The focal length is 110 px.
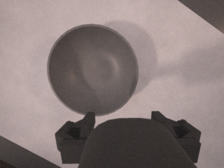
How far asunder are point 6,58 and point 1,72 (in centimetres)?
3.2

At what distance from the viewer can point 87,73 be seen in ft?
0.688

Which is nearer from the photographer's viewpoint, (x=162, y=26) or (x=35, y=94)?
(x=162, y=26)

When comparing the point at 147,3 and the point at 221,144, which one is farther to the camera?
the point at 221,144

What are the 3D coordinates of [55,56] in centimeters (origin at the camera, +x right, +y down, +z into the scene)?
(-9.0, -4.4, 17.0)

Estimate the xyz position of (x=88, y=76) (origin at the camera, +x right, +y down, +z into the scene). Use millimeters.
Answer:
(-45, -16, 210)

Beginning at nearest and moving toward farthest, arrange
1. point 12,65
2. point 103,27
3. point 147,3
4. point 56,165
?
1. point 103,27
2. point 147,3
3. point 12,65
4. point 56,165

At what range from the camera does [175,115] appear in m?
0.225

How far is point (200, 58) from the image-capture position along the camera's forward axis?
0.662 feet

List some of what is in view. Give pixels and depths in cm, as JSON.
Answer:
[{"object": "bowl", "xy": [92, 69], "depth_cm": 20.8}]

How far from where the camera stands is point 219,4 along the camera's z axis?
0.605 feet

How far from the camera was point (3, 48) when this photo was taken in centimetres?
20.9

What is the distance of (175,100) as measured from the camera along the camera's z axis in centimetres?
21.9

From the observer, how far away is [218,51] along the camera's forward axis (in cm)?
19.9

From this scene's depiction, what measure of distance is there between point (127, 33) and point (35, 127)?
0.282m

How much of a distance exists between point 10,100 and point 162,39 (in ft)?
1.096

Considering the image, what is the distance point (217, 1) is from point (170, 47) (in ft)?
0.340

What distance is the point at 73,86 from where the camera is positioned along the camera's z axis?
0.203 metres
